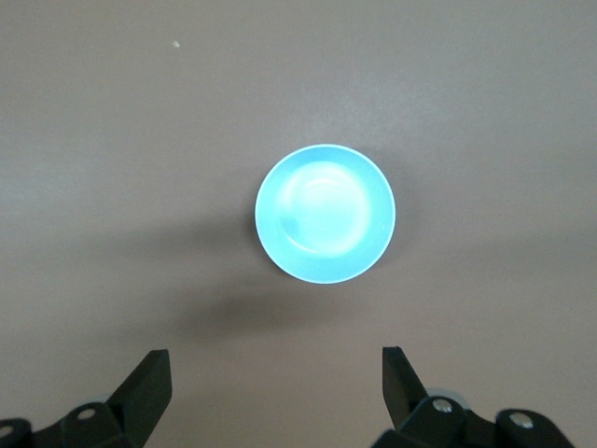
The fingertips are 19.4 centimetres off the table.
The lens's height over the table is 34.7 centimetres.
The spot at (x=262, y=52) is 0.0 centimetres above the table.
